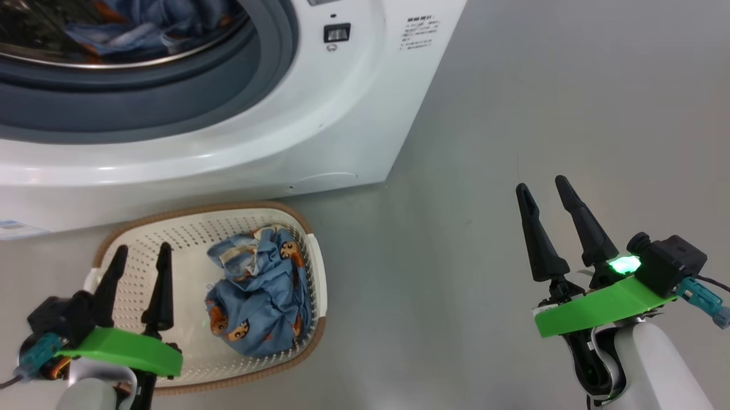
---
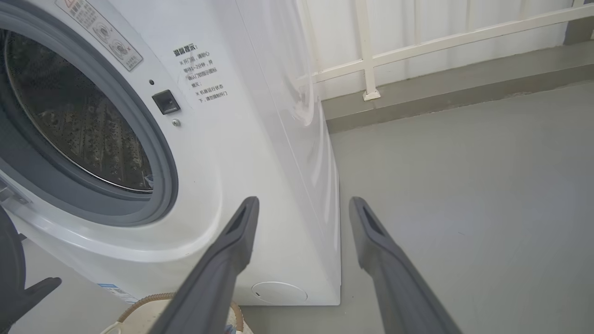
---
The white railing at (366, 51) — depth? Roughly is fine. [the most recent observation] about 32 inches
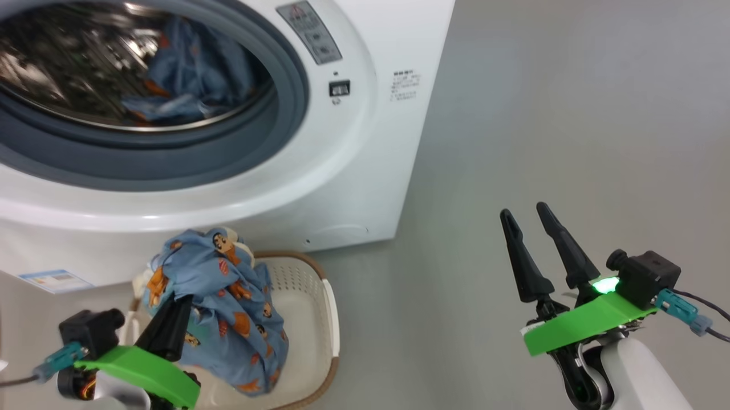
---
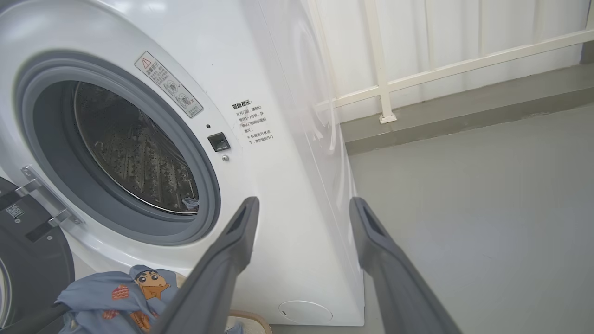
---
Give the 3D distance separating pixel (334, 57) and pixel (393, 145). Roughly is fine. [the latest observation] about 17 inches
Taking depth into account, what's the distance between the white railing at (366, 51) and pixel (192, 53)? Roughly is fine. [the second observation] about 32 inches
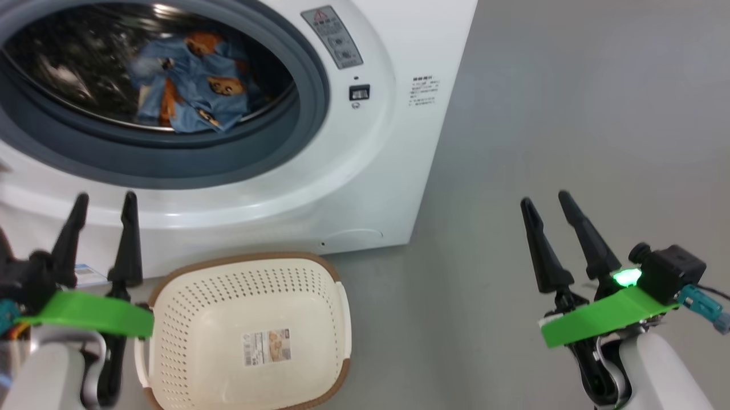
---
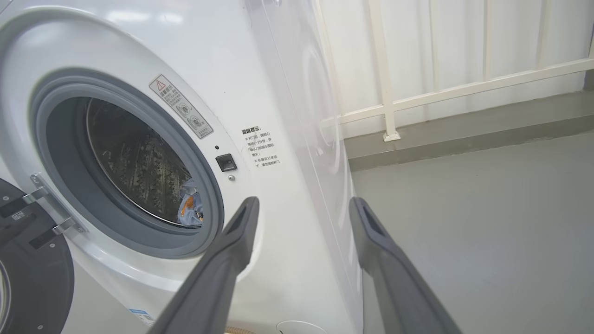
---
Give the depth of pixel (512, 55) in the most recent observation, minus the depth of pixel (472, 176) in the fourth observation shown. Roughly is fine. 4 inches
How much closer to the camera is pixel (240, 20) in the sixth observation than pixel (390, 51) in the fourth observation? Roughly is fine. 26 inches
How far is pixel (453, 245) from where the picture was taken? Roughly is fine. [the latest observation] about 22 inches
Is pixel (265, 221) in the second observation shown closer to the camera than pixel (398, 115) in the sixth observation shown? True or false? true
